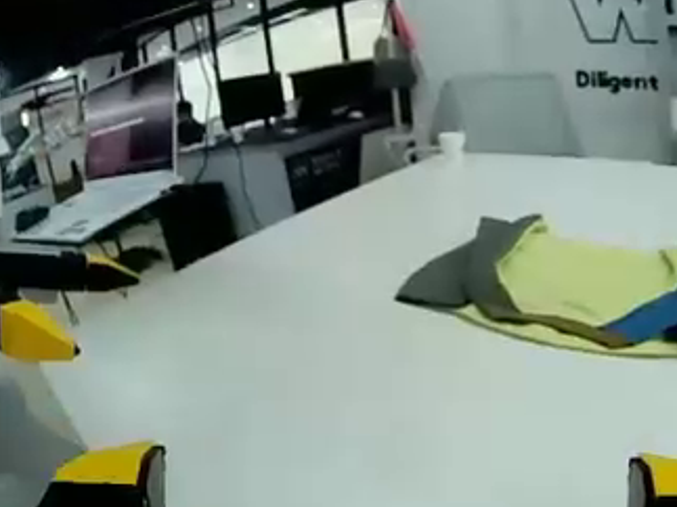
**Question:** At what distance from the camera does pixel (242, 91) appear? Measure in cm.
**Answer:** roughly 291.9 cm

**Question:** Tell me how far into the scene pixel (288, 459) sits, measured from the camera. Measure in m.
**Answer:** roughly 0.308 m

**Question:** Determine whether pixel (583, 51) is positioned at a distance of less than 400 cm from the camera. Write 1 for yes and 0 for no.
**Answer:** 1

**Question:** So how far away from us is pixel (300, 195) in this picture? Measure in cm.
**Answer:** roughly 246.6 cm

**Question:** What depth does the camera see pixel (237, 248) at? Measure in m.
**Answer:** roughly 0.778 m

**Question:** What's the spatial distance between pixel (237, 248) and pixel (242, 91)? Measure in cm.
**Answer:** roughly 247.0 cm

